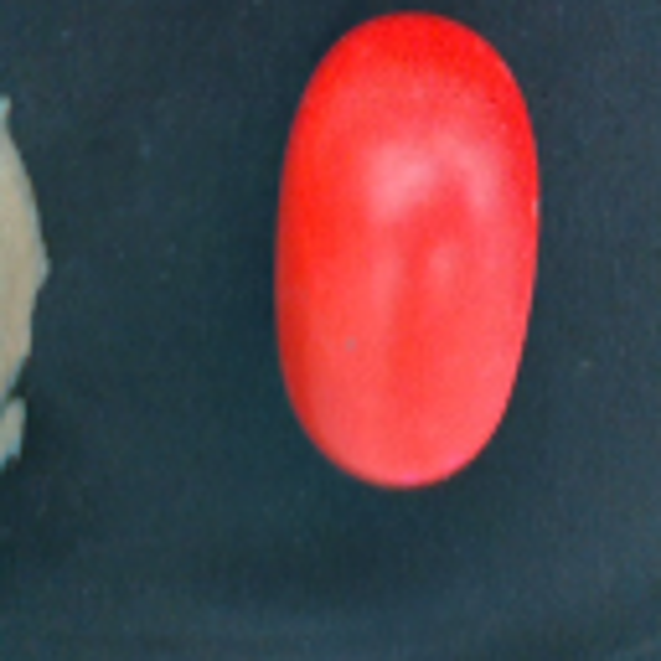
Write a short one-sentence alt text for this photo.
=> A smooth, red, oval object rests on a dark surface, with a pale, ragged-edged object partly visible at the left.
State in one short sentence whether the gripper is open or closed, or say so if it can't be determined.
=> It can't be determined, because no gripper is clearly visible in the photo.
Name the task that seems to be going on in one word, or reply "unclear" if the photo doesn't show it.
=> Unclear
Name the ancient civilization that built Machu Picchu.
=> The Inca
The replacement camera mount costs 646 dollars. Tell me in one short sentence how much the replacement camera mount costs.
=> The replacement camera mount costs 646 dollars.
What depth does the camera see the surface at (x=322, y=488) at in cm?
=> 16.6 cm
